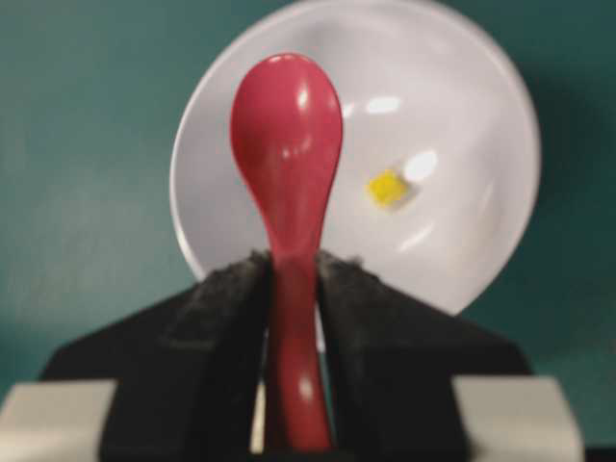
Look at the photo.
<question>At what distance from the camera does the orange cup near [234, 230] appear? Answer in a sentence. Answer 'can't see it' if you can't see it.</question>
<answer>can't see it</answer>
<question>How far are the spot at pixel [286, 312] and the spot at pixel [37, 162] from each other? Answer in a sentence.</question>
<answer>Measured point to point, the spot at pixel [286, 312] and the spot at pixel [37, 162] are 28.1 centimeters apart.</answer>
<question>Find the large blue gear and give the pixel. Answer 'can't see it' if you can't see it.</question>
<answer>can't see it</answer>
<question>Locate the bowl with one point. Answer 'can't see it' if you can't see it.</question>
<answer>[462, 116]</answer>
